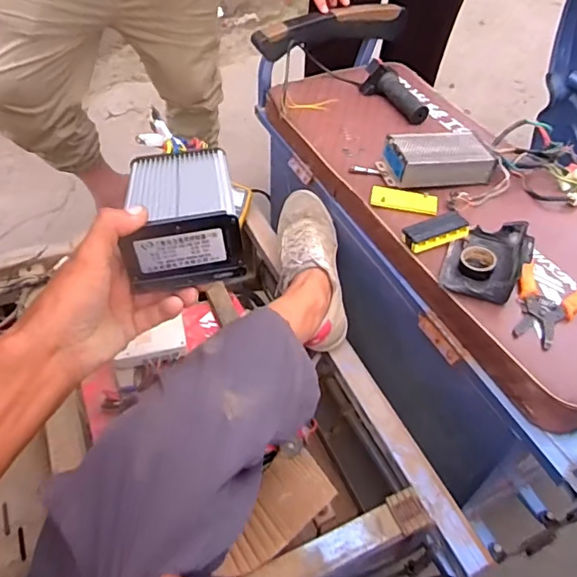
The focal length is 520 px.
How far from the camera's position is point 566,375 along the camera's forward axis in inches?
22.54

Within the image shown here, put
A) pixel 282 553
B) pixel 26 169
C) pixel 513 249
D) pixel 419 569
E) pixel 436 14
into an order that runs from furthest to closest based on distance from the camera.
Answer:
pixel 26 169 → pixel 436 14 → pixel 419 569 → pixel 513 249 → pixel 282 553

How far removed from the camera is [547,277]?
0.657 m

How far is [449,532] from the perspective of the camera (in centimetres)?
62.0

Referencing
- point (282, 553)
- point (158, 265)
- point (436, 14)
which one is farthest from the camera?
point (436, 14)

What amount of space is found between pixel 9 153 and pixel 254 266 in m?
1.127

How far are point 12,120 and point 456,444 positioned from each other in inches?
39.90

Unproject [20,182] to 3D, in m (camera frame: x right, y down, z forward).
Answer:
(-0.854, -0.337, 1.682)

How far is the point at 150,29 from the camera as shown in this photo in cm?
105.8

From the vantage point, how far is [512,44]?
215.9 cm

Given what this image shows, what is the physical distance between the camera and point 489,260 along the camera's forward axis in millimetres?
646

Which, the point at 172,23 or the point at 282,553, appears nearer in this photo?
the point at 282,553

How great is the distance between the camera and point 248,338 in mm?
553

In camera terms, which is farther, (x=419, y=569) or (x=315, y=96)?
(x=315, y=96)

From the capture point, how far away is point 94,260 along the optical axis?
381 mm

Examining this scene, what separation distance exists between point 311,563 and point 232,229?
418mm

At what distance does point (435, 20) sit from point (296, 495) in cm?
110.9

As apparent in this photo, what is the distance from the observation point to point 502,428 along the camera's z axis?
61.2 cm

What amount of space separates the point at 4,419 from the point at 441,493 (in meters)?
0.518

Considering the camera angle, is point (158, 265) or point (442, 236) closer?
point (158, 265)

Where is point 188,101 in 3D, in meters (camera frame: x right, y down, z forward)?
(-0.235, -0.440, 1.226)

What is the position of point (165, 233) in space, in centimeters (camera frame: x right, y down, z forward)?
(-9.7, -4.3, 41.0)

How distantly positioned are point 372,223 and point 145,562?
21.70 inches
